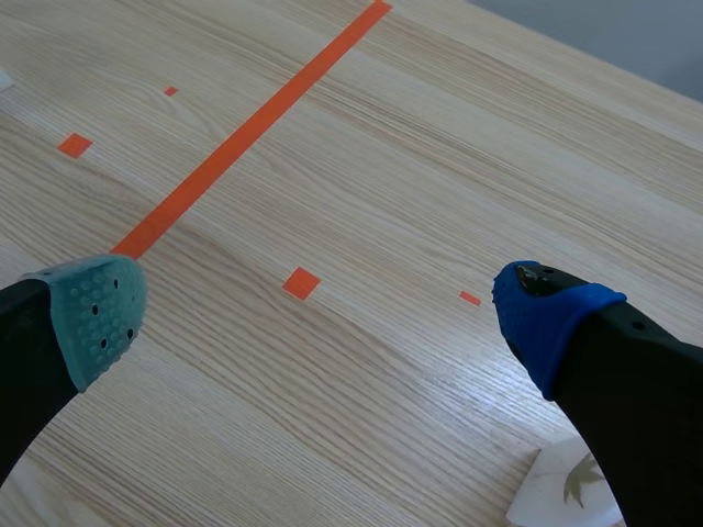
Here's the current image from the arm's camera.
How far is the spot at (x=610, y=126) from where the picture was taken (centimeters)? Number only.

41.1

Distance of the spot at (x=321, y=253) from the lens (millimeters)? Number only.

318

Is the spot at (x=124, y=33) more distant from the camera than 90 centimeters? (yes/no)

No.

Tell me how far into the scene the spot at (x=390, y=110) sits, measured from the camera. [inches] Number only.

15.4

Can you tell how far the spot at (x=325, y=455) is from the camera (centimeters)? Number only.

25.7

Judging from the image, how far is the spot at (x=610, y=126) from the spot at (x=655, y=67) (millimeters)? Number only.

1175

